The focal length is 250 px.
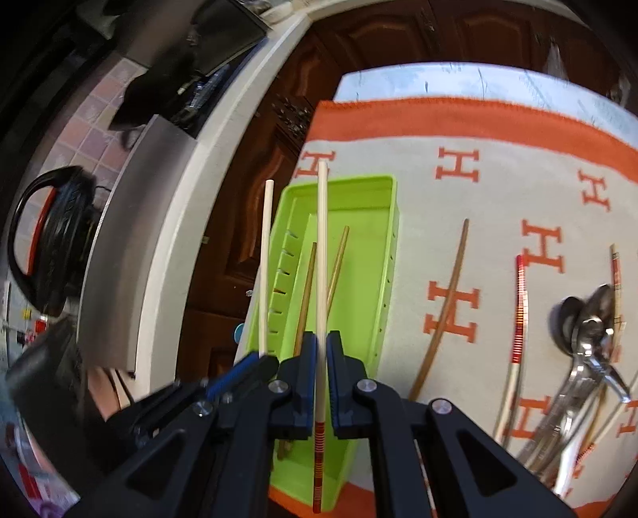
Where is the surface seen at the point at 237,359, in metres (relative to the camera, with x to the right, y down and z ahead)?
(-0.099, 0.104, 0.270)

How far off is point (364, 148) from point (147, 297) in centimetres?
32.9

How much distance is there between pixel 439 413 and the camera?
0.060 meters

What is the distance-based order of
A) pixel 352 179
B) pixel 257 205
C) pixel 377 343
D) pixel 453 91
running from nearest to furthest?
pixel 377 343, pixel 352 179, pixel 453 91, pixel 257 205

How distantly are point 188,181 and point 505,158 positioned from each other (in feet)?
1.247

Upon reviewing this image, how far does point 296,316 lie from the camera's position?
24.6 cm

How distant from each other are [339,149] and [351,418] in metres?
0.296

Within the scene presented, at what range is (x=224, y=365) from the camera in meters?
0.343

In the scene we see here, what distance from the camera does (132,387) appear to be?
0.240 m

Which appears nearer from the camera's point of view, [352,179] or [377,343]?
[377,343]

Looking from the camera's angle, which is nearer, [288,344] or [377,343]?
[377,343]

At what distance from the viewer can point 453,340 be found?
0.173 metres

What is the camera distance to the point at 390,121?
257 mm

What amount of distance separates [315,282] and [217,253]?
6.43 inches

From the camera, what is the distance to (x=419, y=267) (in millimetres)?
203

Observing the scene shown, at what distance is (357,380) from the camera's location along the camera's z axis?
0.279 feet

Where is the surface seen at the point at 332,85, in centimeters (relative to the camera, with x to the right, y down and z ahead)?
(3.5, -53.3, 54.1)

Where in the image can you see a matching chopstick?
(322,247)

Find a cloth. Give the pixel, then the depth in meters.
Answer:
[499,191], 0.177 meters

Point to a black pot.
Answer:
(52, 239)
